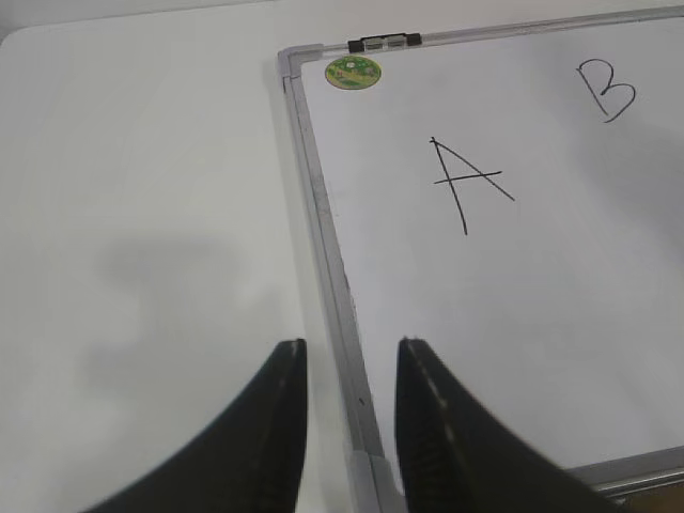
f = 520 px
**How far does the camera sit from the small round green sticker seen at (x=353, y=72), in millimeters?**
518

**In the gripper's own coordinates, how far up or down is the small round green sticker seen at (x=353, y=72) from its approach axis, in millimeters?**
43 up

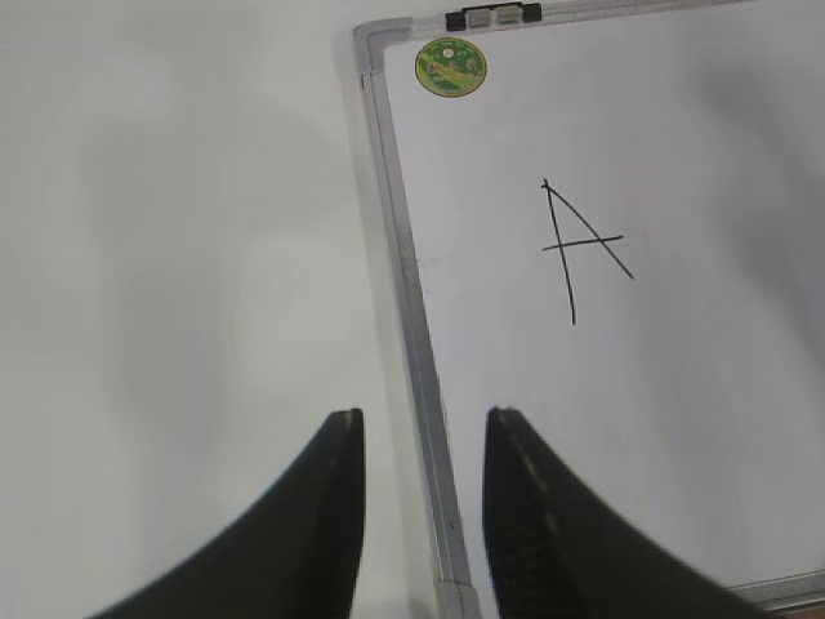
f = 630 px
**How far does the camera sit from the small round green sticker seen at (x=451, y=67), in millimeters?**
492

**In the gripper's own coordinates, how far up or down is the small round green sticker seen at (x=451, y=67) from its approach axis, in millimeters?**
59 up

